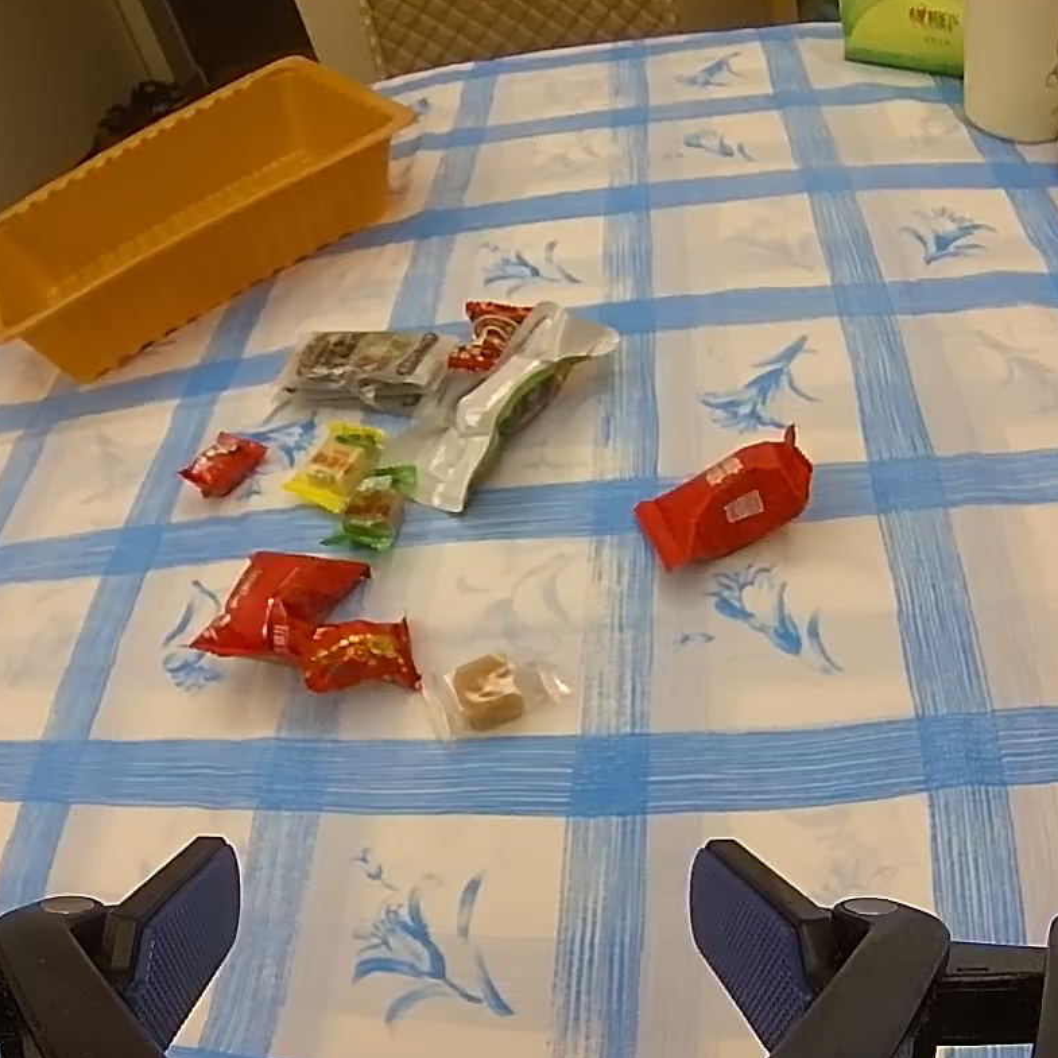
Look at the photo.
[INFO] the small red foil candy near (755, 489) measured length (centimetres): 6
